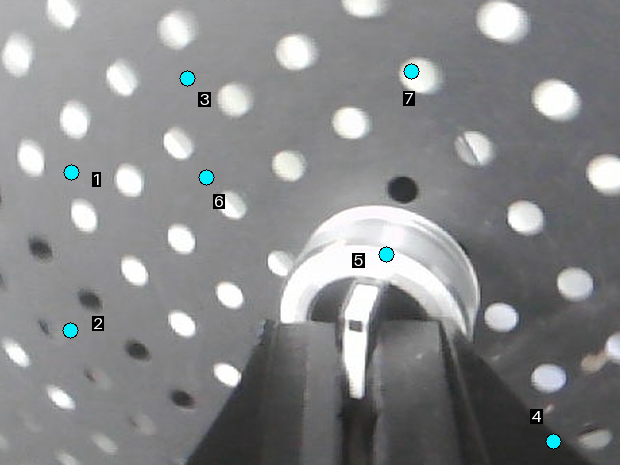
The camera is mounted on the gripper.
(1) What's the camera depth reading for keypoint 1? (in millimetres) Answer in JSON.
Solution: {"answer_mm": 151}
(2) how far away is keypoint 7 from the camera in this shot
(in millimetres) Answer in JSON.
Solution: {"answer_mm": 121}
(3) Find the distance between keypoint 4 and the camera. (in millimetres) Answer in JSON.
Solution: {"answer_mm": 79}
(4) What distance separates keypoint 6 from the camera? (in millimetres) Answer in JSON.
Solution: {"answer_mm": 143}
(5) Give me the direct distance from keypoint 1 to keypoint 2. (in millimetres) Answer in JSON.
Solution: {"answer_mm": 42}
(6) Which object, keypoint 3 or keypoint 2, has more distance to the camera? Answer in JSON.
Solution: {"answer": "keypoint 2"}
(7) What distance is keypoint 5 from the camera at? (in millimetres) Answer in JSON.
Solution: {"answer_mm": 118}
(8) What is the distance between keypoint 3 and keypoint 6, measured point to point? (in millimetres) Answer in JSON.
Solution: {"answer_mm": 21}
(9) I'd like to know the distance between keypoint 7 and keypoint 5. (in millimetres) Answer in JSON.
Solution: {"answer_mm": 32}
